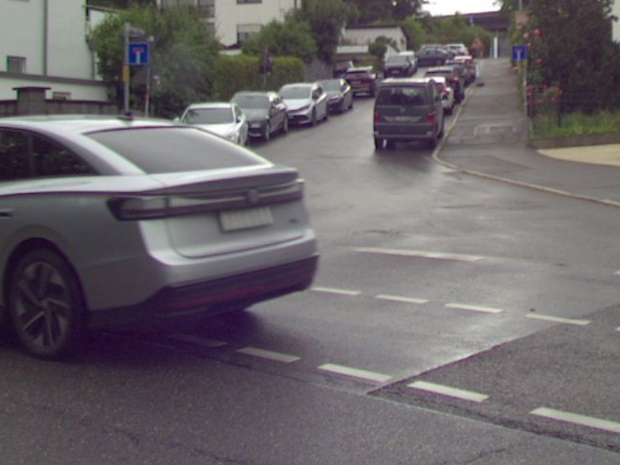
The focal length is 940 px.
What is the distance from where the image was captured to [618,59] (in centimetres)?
3040

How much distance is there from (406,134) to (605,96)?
7650mm

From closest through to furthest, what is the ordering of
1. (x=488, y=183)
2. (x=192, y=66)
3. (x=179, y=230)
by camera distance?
(x=179, y=230) < (x=488, y=183) < (x=192, y=66)

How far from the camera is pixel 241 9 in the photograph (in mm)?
67657

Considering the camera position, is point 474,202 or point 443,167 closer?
point 474,202

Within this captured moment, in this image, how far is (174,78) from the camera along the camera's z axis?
27.2 m

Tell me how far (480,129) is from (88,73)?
13.5 meters

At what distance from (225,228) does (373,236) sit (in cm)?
108

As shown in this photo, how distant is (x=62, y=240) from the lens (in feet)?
19.0

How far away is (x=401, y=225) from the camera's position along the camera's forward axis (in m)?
6.17

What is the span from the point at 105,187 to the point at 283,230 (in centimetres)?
122

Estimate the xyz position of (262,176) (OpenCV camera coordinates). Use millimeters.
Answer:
(-258, -307, 5251)

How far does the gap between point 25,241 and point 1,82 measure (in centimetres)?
1950

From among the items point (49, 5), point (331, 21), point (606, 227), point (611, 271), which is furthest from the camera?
point (331, 21)

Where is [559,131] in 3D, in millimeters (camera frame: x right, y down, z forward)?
(7154, -2804, 26588)

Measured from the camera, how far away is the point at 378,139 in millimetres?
27256

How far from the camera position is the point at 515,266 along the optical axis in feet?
29.8

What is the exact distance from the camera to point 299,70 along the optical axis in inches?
1786

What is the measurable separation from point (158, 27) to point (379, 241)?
73.9ft

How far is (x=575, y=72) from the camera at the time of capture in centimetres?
3007

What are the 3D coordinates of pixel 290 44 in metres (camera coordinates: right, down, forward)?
(-1.00, -9.27, 47.28)

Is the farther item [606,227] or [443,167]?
[443,167]

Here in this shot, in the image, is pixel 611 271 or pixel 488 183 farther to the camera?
pixel 488 183
